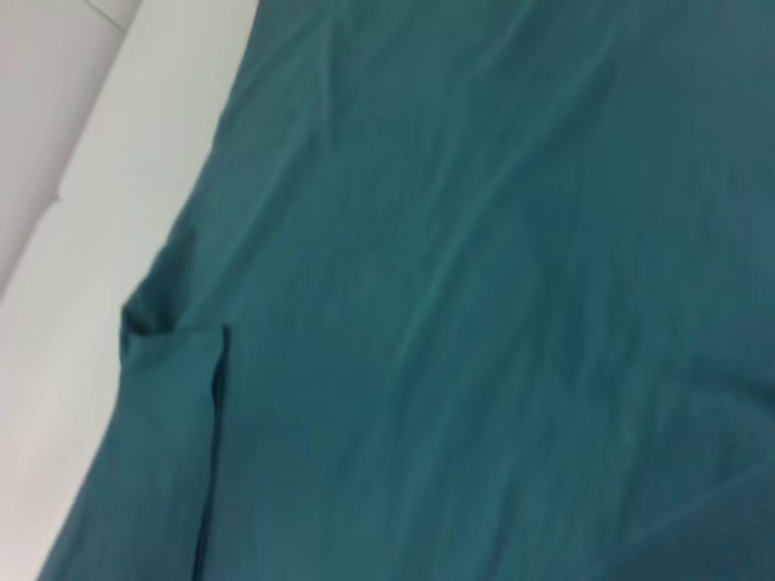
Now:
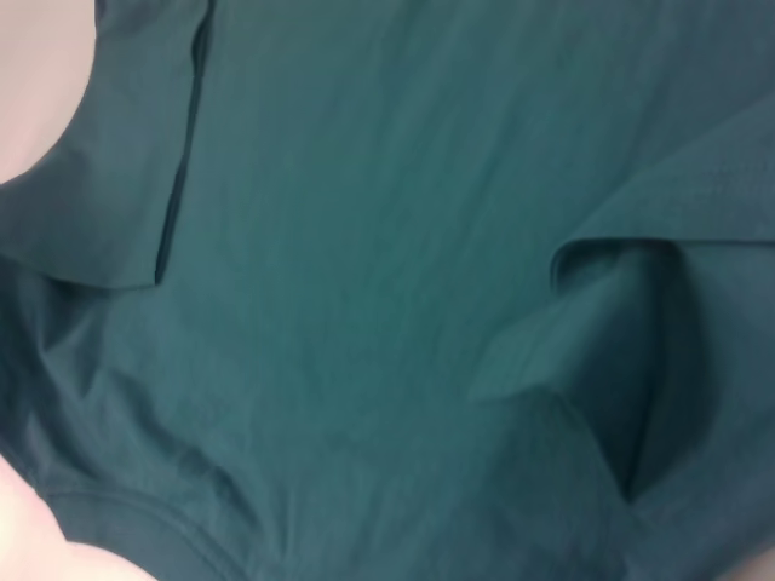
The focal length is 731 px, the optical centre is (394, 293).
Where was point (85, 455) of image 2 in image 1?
out of view
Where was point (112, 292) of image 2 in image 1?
out of view
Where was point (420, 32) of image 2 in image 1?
[423, 391]
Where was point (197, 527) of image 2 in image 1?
out of view
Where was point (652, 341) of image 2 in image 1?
out of view
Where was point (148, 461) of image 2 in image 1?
out of view
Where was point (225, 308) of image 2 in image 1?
out of view
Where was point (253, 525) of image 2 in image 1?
out of view
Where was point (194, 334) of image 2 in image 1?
out of view
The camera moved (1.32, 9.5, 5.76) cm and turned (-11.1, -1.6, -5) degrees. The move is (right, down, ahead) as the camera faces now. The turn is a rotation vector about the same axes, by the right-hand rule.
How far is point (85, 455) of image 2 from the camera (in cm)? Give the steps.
Same point in image 1: out of view, so can't triangulate
Estimated depth ≈ 37.3 cm
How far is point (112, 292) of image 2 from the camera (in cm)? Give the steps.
Same point in image 1: out of view, so can't triangulate
Estimated depth ≈ 40.7 cm
